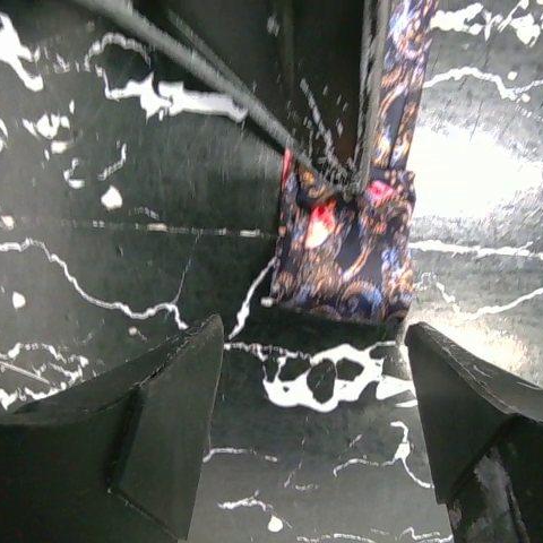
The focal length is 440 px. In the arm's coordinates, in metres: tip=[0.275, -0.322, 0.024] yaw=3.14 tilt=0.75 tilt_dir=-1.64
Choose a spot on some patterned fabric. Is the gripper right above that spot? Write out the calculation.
Patterned fabric: pixel (343, 268)
Spot straight below the gripper: (316, 325)
Gap right in the image ≈ 0.006 m
Gap up in the image ≈ 0.024 m
Image right, in the arm's axes = (cos(yaw), sin(yaw)) = (cos(3.14), sin(3.14)) = (-1.000, 0.002)
Image up, in the arm's axes = (-sin(yaw), cos(yaw)) = (-0.002, -1.000)
Move = gap right × image right + gap up × image up = 0.006 × (-1.000, 0.002) + 0.024 × (-0.002, -1.000) = (-0.006, -0.024) m
Goal = tip + move = (0.275, -0.322) + (-0.006, -0.024) = (0.269, -0.346) m
Length of the move = √((-0.006)² + (-0.024)²) = 0.025 m
Lined up (within 0.02 m)? 0.025 ≥ 0.02, so no
